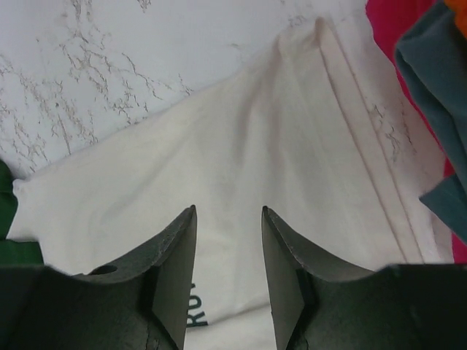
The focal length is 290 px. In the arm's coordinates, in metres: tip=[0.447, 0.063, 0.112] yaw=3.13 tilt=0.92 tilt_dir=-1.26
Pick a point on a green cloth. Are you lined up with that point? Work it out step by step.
Green cloth: pixel (15, 253)
Going straight down, the gripper lands at: (273, 199)
Error right in the image ≈ -0.335 m
Error up in the image ≈ -0.080 m
Image right, in the arm's axes = (cos(yaw), sin(yaw)) = (cos(3.13), sin(3.13)) = (-1.000, 0.012)
Image up, in the arm's axes = (-sin(yaw), cos(yaw)) = (-0.012, -1.000)
Move = error right * image right + error up * image up = -0.335 * (-1.000, 0.012) + (-0.080) * (-0.012, -1.000) = (0.336, 0.076) m
Goal = tip + move = (0.447, 0.063) + (0.336, 0.076) = (0.783, 0.139) m
Length of the move = sqrt(0.336^2 + 0.076^2) = 0.344 m
Lined up (within 0.02 m)? 0.344 >= 0.02, so no
